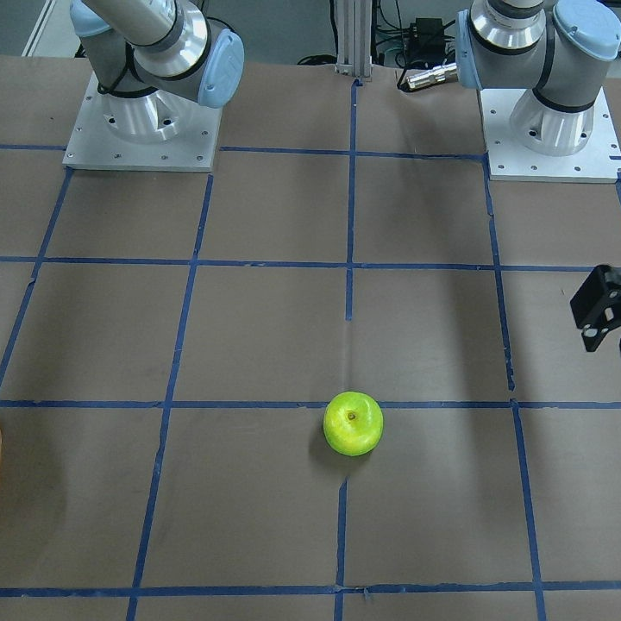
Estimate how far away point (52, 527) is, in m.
0.753
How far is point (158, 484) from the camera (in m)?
0.786
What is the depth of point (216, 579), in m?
0.734
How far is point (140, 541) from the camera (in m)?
0.749
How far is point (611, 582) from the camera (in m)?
0.751
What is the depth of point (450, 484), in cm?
80.2
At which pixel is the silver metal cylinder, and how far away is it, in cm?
(436, 74), 117.9 cm
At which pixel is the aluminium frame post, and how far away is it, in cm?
(354, 17), 108.8 cm
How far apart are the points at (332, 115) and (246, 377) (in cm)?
55.3
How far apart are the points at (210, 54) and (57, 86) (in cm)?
47.7
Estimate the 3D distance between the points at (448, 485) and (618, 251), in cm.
49.8
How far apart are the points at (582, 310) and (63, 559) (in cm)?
68.1
